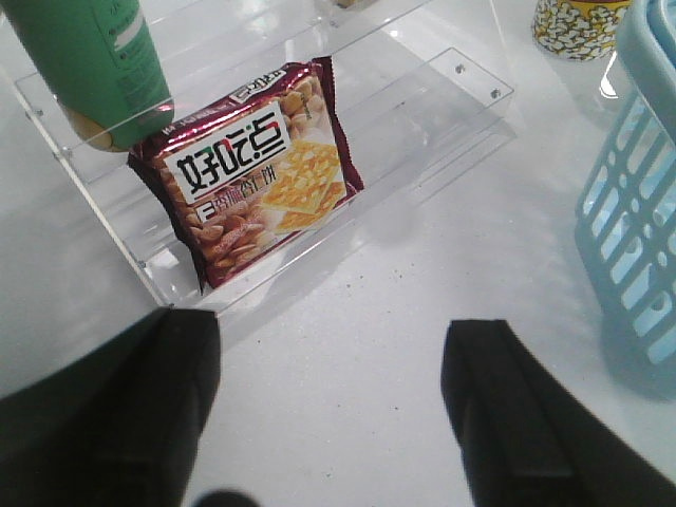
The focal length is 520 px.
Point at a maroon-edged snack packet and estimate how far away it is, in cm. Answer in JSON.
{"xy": [251, 171], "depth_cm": 33.9}
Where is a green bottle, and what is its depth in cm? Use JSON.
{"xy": [92, 52], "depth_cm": 27.4}
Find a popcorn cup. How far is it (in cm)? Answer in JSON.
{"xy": [574, 29], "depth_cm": 50.2}
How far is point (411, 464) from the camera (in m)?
0.326
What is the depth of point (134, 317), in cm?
38.1
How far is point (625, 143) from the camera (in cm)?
33.1
